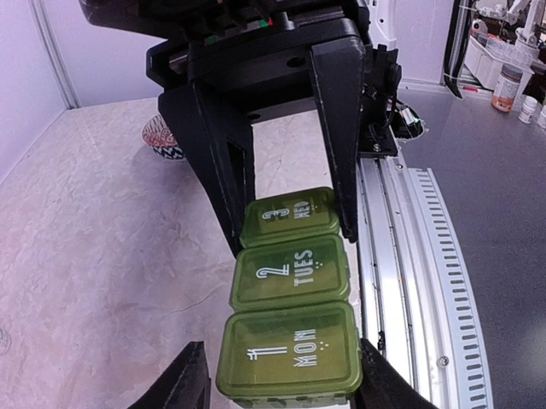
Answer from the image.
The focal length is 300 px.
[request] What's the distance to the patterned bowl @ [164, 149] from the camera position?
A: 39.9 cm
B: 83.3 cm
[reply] A
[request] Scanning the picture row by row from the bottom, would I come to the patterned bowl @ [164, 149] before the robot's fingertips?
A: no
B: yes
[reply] A
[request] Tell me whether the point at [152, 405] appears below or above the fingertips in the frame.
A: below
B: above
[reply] A
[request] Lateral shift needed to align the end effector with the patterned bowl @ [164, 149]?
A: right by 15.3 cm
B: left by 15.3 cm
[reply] B
